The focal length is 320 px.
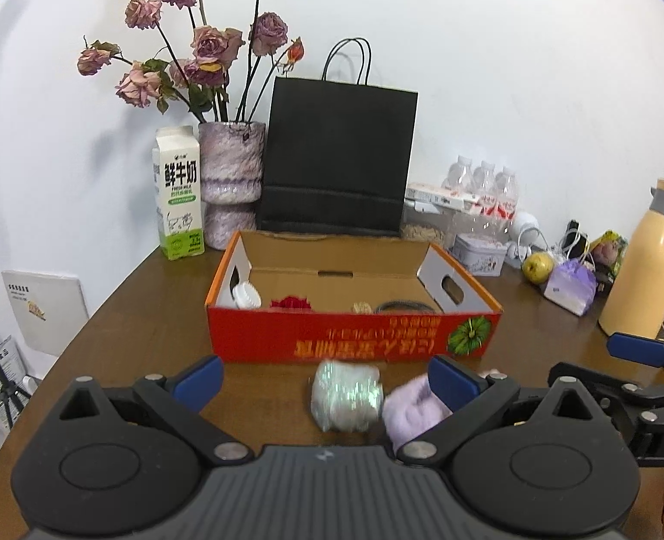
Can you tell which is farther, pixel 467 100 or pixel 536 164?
pixel 536 164

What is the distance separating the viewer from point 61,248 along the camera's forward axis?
2.170 feet

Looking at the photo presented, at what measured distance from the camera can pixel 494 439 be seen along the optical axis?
58 millimetres

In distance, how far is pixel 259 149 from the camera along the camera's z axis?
53.4 cm

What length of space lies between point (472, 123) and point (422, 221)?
268 mm

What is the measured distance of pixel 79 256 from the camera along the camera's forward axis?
2.224 feet

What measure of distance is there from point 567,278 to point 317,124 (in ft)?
1.804

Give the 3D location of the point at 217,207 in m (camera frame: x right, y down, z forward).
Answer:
(-0.208, -0.116, 0.555)

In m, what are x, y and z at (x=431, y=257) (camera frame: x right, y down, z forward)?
(0.168, -0.022, 0.527)

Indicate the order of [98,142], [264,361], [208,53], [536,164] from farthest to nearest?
[536,164] → [98,142] → [208,53] → [264,361]

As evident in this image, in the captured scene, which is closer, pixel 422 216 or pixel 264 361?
pixel 264 361

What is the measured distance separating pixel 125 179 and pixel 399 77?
646 millimetres

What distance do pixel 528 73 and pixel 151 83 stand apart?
78.3cm

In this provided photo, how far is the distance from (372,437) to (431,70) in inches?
26.37

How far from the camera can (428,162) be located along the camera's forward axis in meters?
0.651

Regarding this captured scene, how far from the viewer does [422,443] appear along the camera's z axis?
61 millimetres

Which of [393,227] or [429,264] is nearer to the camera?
[429,264]

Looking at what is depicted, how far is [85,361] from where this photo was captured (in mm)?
273

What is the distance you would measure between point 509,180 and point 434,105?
24.1 centimetres

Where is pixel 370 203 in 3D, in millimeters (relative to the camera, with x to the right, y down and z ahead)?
(69, -120, 566)

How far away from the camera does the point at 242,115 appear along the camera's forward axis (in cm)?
48.4

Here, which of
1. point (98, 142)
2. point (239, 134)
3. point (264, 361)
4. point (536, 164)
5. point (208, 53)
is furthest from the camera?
point (536, 164)

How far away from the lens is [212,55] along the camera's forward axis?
35.9cm
